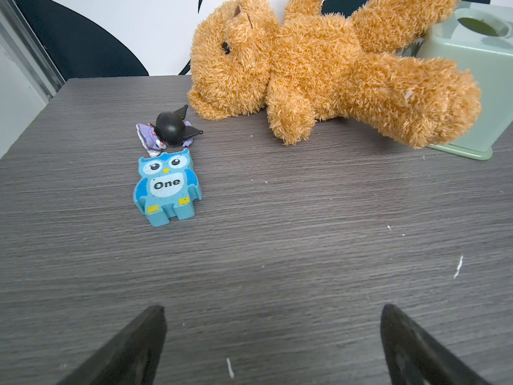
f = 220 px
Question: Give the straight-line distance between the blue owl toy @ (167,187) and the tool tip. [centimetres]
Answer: Around 13.9 centimetres.

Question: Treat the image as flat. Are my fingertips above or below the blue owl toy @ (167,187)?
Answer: Below.

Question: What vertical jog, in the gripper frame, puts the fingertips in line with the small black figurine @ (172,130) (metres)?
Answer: 0.036 metres up.

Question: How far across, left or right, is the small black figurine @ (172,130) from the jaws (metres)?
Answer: 0.100 metres to the left.

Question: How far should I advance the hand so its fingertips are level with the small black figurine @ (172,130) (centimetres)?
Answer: Around 17.4 centimetres.

